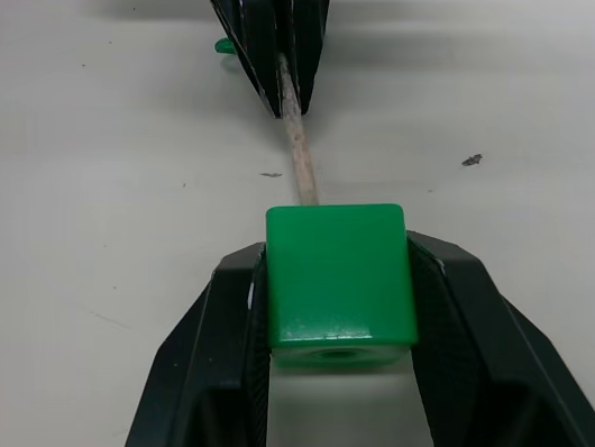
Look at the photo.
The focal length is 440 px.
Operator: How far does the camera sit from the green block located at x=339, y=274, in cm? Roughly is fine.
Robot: 8 cm from the camera.
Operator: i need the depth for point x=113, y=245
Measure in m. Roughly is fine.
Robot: Close to 0.11 m.
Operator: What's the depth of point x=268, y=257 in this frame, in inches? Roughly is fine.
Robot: Around 3 in.
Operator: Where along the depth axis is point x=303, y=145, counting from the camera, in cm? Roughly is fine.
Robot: Somewhere near 11 cm.
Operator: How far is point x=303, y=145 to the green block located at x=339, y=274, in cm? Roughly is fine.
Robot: Looks like 4 cm.
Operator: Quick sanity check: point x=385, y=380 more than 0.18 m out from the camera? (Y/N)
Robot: N
